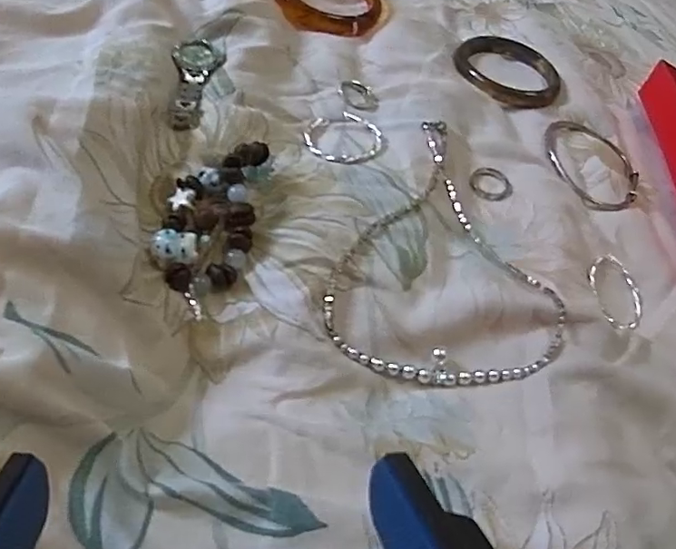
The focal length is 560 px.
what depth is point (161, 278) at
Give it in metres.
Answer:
0.194
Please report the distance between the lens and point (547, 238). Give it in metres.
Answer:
0.257
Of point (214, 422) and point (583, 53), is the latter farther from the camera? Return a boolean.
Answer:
True
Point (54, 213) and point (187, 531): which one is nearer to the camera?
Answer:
point (187, 531)
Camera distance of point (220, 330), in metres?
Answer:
0.190
